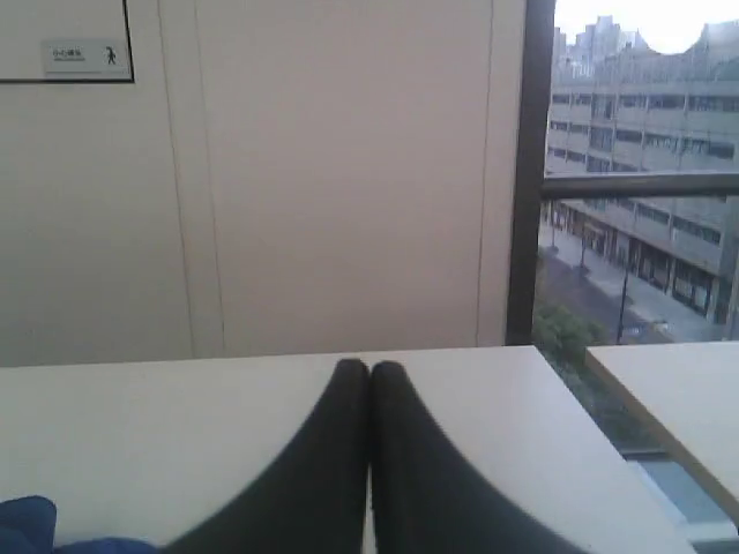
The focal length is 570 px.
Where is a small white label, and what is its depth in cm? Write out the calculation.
Location: (71, 58)
Edge pixels: (44, 60), (128, 60)
Apparent span = 128 - 44 = 84 px
Actual span ~ 11.2 cm
Depth = focal length * actual span / apparent span = 570 * 11.2 / 84 = 76.0 cm
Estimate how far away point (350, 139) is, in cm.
85.2
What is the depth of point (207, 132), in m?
0.829
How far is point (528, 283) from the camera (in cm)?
96.5
